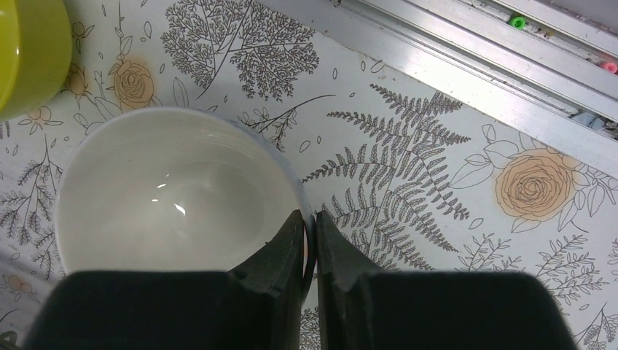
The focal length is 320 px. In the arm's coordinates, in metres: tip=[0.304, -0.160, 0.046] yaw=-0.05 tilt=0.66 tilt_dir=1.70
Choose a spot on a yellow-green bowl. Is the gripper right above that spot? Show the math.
Yellow-green bowl: pixel (35, 27)
Going straight down, the gripper lands at: (320, 193)
Gap right in the picture ≈ -0.128 m
Gap up in the picture ≈ 0.088 m
Picture right, in the arm's axes = (cos(yaw), sin(yaw)) = (cos(-0.05), sin(-0.05)) = (0.999, -0.050)
Picture up, in the arm's axes = (-sin(yaw), cos(yaw)) = (0.050, 0.999)
Move = gap right × picture right + gap up × picture up = -0.128 × (0.999, -0.050) + 0.088 × (0.050, 0.999) = (-0.123, 0.094) m
Goal = tip + move = (0.304, -0.160) + (-0.123, 0.094) = (0.181, -0.066) m
Length of the move = √((-0.123)² + 0.094²) = 0.155 m
Lined up (within 0.02 m)? 0.155 ≥ 0.02, so no
